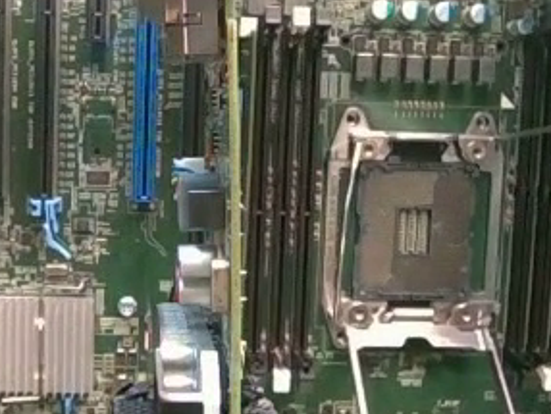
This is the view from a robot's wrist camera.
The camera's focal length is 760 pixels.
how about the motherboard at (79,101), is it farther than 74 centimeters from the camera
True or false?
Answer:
false
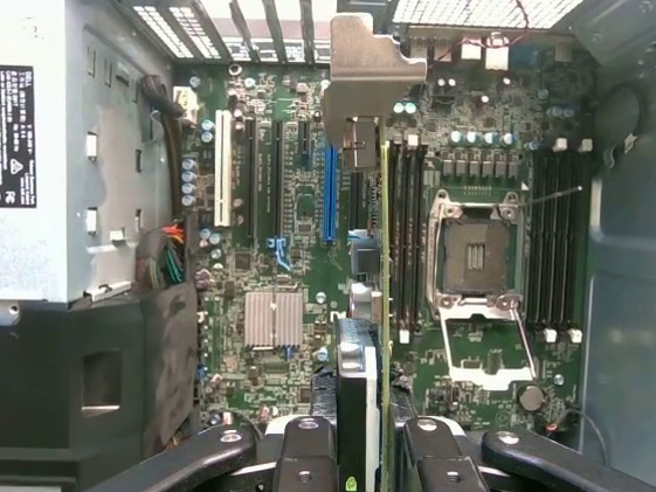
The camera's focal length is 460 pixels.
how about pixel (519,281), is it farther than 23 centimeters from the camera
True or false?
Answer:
true
